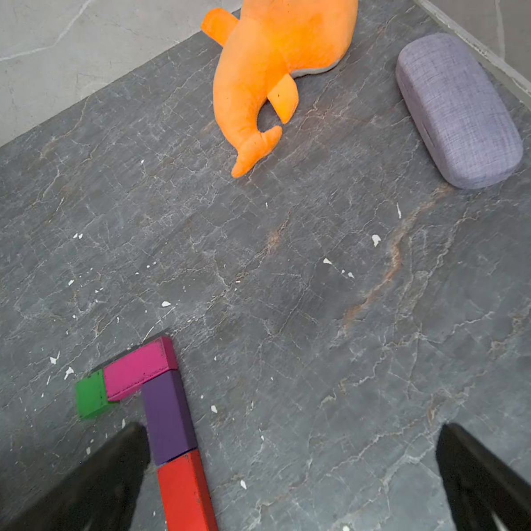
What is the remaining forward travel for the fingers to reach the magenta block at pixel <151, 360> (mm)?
132

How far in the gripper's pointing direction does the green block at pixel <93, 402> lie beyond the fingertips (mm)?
116

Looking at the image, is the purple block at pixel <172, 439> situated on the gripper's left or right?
left

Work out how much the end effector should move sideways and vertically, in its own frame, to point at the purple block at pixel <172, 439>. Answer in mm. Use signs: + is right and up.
[-99, -130]

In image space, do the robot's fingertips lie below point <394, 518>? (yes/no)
no

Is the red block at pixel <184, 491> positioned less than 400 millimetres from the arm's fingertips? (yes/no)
yes

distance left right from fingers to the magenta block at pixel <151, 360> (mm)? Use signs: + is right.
-127

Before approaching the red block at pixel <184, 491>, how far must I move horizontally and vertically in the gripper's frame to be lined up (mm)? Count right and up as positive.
[-84, -149]

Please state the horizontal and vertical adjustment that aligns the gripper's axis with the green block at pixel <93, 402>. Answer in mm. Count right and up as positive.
[-177, -124]

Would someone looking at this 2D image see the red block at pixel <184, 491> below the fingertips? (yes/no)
yes

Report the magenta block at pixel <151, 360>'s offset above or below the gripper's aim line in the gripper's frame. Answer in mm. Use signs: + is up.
-95

